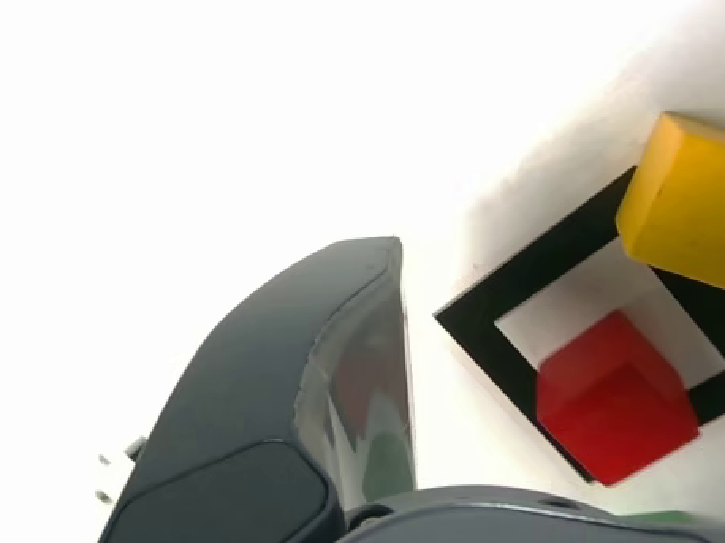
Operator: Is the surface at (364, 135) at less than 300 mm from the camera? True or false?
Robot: true
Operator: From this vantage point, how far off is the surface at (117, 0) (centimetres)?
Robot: 24.2 cm
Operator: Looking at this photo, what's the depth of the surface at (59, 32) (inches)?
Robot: 10.0 in
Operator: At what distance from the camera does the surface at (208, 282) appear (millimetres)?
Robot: 280 mm
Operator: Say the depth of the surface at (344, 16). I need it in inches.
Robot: 8.7 in
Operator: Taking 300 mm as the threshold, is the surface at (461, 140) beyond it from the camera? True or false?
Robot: false
